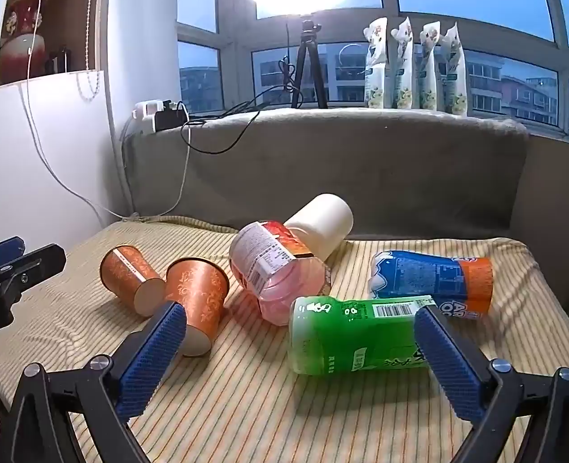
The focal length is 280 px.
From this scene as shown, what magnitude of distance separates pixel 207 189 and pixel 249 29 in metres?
0.987

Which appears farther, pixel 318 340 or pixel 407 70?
pixel 407 70

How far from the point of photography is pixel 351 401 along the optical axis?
0.597 ft

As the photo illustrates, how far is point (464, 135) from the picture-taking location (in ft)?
1.147

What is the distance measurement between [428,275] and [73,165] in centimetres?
69.7

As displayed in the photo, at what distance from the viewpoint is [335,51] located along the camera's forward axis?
3.329ft

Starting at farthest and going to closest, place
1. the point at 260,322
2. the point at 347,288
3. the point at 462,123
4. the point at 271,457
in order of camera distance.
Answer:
1. the point at 462,123
2. the point at 347,288
3. the point at 260,322
4. the point at 271,457

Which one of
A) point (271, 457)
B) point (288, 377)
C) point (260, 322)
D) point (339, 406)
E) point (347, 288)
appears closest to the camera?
point (271, 457)

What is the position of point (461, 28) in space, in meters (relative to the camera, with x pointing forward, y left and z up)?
(0.764, -0.752, 0.874)

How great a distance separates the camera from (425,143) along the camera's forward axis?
1.240 ft

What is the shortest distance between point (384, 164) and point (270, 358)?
335 millimetres

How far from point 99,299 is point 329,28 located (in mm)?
1242

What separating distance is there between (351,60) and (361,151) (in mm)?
884

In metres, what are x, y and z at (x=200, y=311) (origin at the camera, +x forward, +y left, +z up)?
(0.232, 0.075, -0.071)

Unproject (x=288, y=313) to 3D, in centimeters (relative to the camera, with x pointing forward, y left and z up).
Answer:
(25.8, -0.3, -7.8)

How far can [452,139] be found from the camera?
0.359 m

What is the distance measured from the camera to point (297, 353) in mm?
185

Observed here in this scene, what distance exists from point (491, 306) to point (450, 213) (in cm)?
21.4

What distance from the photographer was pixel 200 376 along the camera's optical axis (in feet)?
0.709

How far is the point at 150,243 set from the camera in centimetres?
46.6

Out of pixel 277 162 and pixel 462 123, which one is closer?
pixel 462 123

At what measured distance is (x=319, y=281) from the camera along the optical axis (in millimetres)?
267

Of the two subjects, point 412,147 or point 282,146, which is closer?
point 412,147
